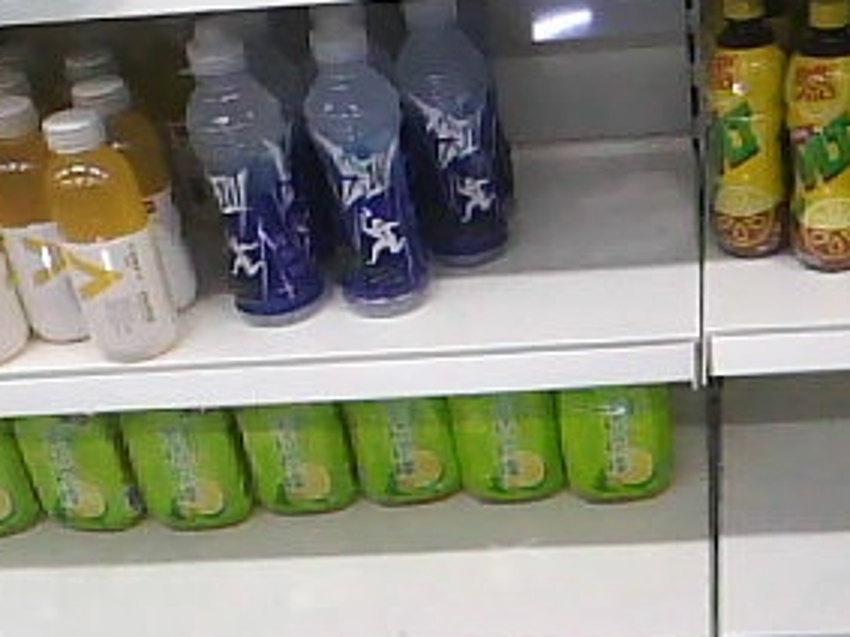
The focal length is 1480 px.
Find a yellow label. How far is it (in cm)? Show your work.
Location: (743, 73)
Opposite edges: (747, 49), (747, 253)
Size in the image = 253 - 49 = 204 px
Actual size: about 16.4 cm
Depth = focal length * actual size / size in the image = 1480 * 16.4 / 204 = 119.0 cm
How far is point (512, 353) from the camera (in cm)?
111.2
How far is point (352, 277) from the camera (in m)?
1.156
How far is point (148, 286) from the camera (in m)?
1.111
